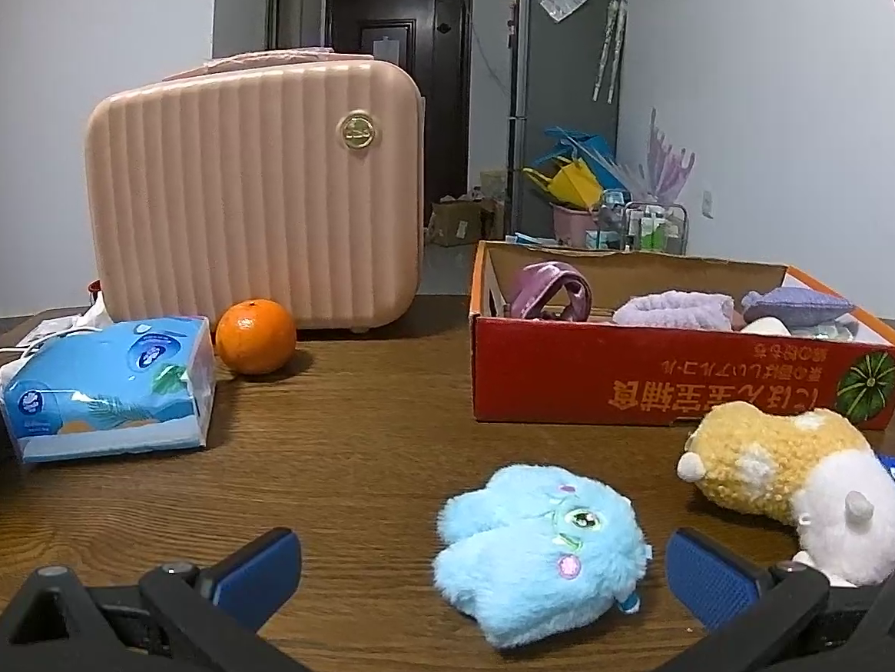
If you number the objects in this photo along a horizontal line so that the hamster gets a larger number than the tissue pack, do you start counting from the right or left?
Left.
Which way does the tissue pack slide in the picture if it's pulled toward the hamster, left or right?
Right.
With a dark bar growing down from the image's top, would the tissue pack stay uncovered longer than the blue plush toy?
No.
